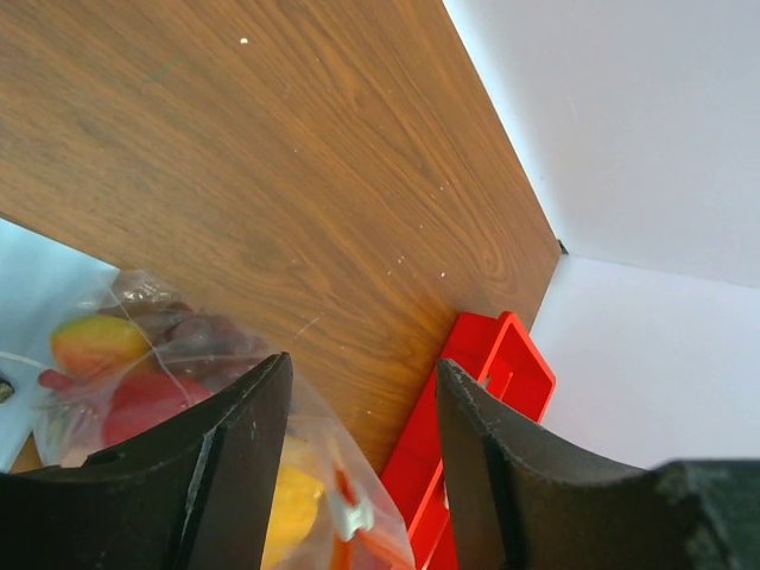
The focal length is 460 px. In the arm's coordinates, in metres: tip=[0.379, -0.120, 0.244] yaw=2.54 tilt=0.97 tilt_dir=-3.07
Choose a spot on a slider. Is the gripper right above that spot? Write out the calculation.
Slider: at (353, 518)
Where the gripper would land: (100, 256)
Gap right in the image ~ -0.015 m (as if seen from straight overhead; perspective puts the point's pixel right of the landing spot)
Gap up in the image ~ -0.045 m
Image right, in the arm's axes = (cos(yaw), sin(yaw)) = (cos(2.54), sin(2.54)) = (-0.824, 0.566)
Image up, in the arm's axes = (-sin(yaw), cos(yaw)) = (-0.566, -0.824)
Move = gap right * image right + gap up * image up = -0.015 * (-0.824, 0.566) + (-0.045) * (-0.566, -0.824) = (0.038, 0.029) m
Goal = tip + move = (0.379, -0.120) + (0.038, 0.029) = (0.417, -0.091) m
Length of the move = sqrt(0.038**2 + 0.029**2) = 0.048 m
Lined up (within 0.02 m)? 0.048 >= 0.02, so no
